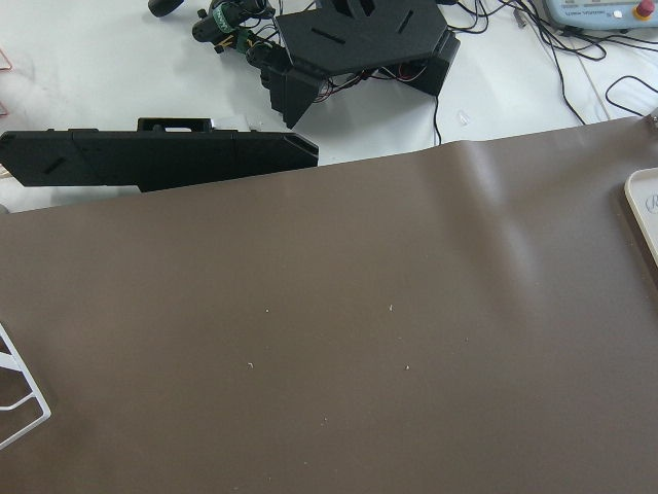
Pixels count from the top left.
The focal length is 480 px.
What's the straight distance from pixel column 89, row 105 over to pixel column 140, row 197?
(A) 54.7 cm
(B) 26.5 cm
B
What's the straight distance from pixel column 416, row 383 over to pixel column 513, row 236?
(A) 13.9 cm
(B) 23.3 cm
B
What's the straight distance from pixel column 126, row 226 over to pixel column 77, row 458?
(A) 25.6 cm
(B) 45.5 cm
A
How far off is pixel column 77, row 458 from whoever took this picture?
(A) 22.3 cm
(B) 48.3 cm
B
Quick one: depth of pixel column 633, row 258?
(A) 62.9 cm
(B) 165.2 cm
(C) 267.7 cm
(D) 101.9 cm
A
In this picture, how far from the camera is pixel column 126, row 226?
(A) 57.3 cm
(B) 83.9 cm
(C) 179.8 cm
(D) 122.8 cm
A
